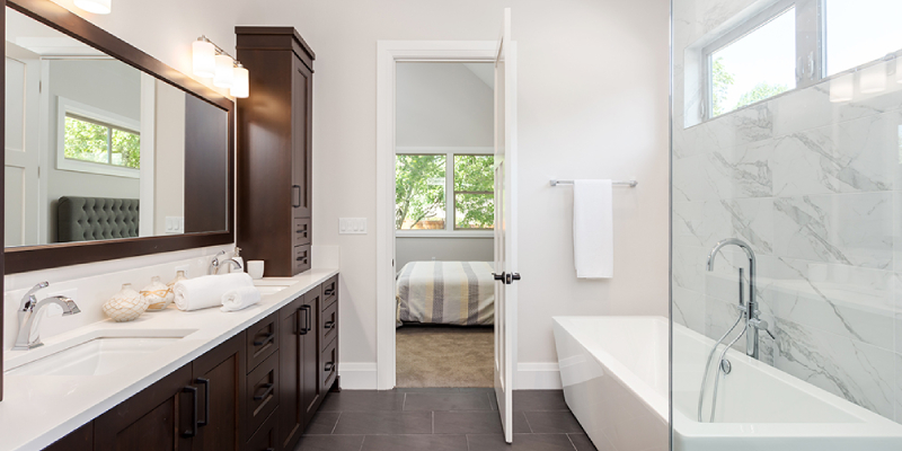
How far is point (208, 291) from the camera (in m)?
1.53
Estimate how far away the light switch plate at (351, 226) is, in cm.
268.2
